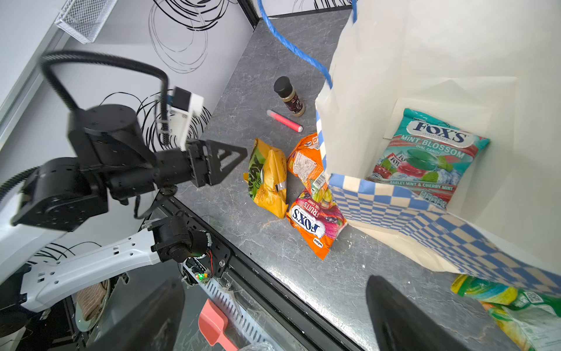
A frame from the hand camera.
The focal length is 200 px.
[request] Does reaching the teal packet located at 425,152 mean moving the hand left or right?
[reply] right
